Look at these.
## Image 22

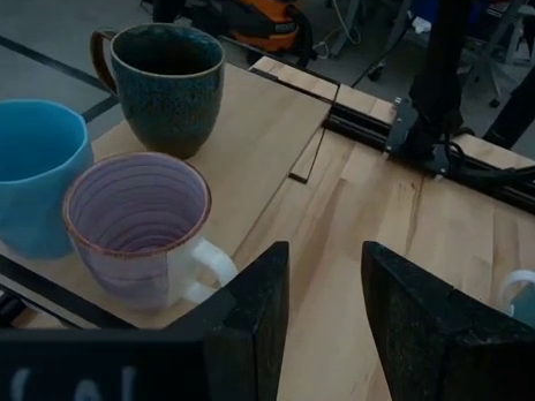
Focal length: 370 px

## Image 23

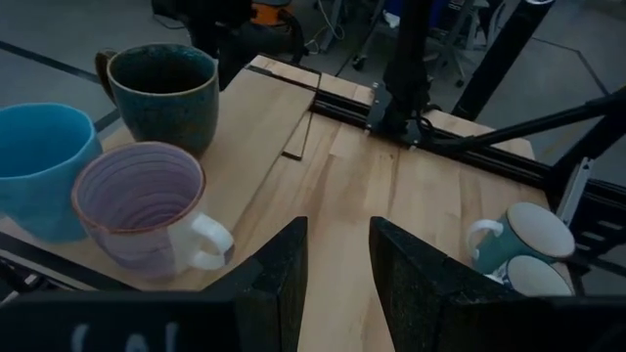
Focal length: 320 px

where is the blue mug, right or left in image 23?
left

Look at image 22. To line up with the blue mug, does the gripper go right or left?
left

